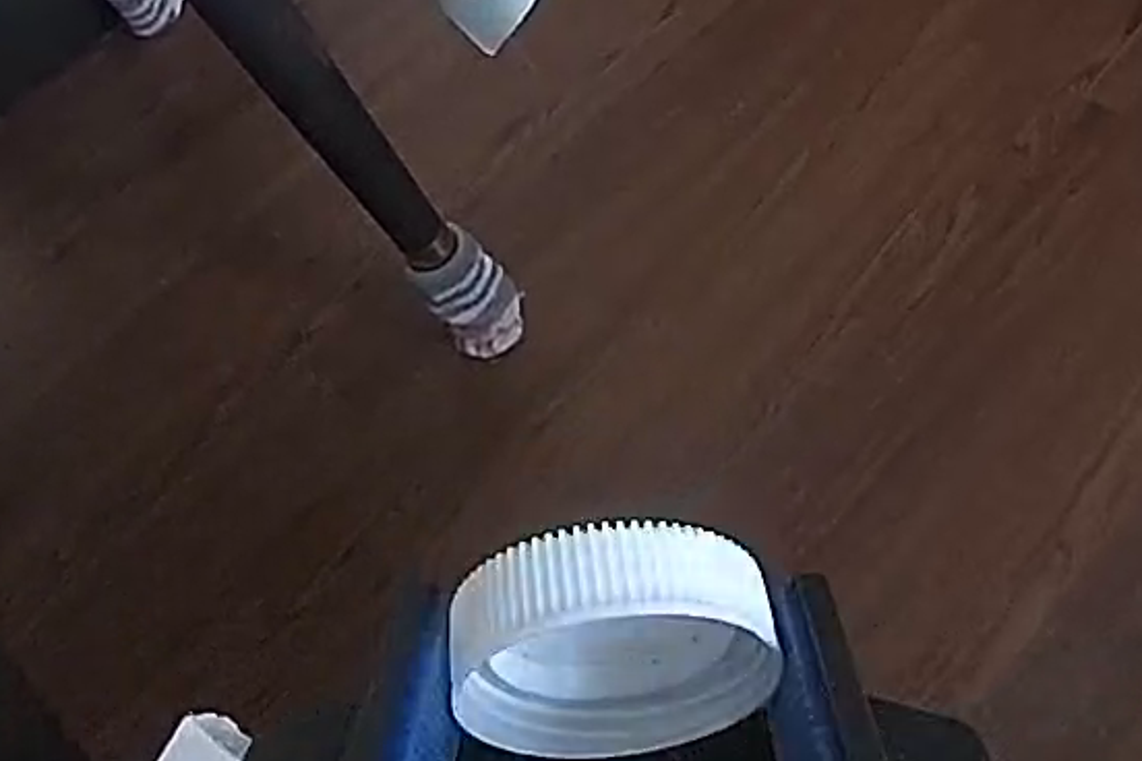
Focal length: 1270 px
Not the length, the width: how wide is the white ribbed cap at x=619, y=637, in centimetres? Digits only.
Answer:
2.9
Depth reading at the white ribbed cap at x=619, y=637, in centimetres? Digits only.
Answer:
11.2
